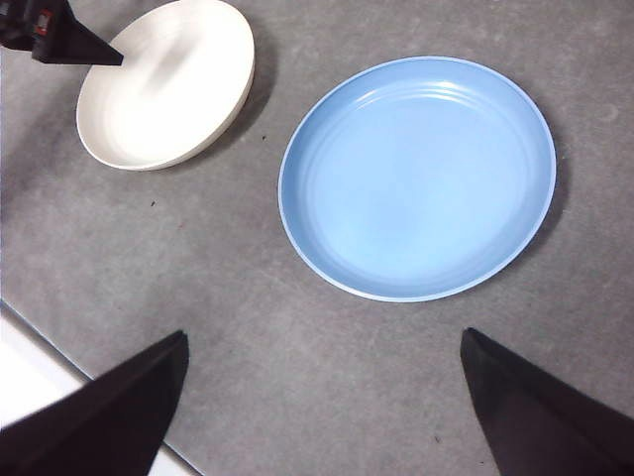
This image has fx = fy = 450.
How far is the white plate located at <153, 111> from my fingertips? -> The white plate located at <153, 111> is 41cm away.
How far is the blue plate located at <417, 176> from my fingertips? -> The blue plate located at <417, 176> is 25cm away.
